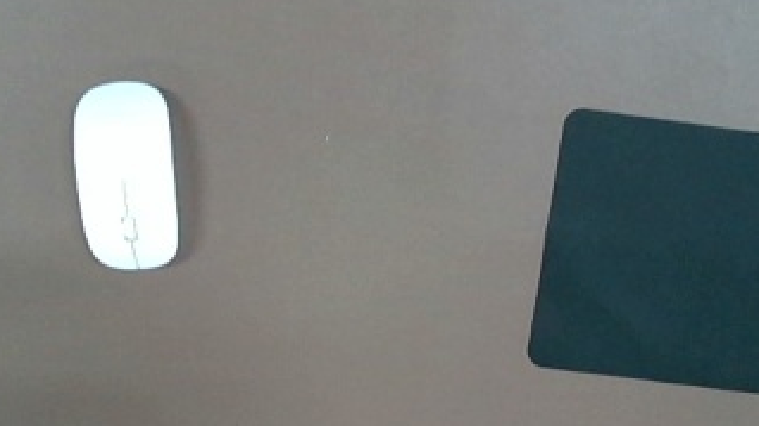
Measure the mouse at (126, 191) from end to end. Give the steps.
Actual span ≈ 11.3 cm
Edges: (118, 81), (132, 268)
Apparent span = √((132 − 118)² + (268 − 81)²) = 188 px
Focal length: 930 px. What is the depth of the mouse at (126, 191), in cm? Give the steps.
Depth = focal length × actual span ÷ apparent span = 930 × 11.3 ÷ 188 = 55.9 cm
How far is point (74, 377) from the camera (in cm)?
58.3
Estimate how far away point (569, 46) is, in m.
0.55
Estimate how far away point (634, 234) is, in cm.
56.8
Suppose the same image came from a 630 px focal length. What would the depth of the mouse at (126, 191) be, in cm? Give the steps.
Depth = focal length × actual span ÷ apparent span = 630 × 11.3 ÷ 188 = 37.9 cm
